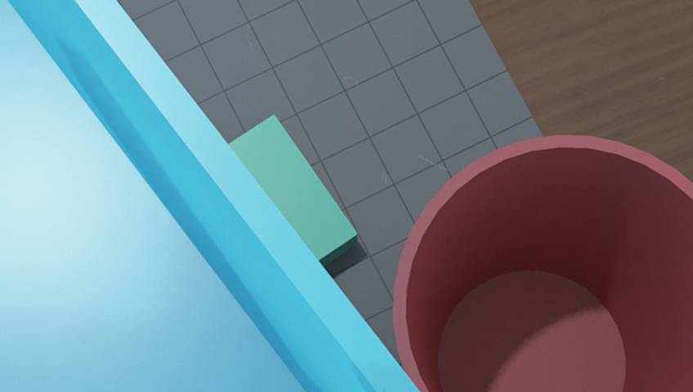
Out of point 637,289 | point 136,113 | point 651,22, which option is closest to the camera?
point 136,113

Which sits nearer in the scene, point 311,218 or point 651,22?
point 311,218

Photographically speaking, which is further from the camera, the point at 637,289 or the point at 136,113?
the point at 637,289

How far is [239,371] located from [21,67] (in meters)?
0.11

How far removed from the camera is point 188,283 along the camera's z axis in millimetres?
513

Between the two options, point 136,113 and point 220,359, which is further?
point 220,359

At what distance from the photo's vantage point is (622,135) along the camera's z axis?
1.46 m

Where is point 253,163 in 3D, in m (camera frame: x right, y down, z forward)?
(-0.026, -0.009, 0.510)

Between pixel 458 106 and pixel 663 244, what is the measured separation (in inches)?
3.78

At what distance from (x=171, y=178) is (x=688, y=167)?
106.6cm

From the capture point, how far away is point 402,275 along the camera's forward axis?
42.2cm

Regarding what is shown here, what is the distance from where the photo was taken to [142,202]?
20.41 inches

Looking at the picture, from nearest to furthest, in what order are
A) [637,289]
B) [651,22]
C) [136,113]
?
[136,113] < [637,289] < [651,22]

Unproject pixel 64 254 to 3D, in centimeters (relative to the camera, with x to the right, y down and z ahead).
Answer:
(-8.0, 1.7, 51.5)

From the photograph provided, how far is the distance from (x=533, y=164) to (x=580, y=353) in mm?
90

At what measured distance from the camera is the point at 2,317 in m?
0.51

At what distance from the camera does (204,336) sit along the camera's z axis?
0.51 m

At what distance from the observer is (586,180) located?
447 mm

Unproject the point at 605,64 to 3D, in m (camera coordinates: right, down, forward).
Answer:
(0.210, -0.106, 1.471)

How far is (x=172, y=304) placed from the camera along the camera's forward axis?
51.2cm

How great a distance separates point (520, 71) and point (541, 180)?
1.03 m

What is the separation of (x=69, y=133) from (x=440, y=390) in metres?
0.13

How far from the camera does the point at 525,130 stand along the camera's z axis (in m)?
0.53
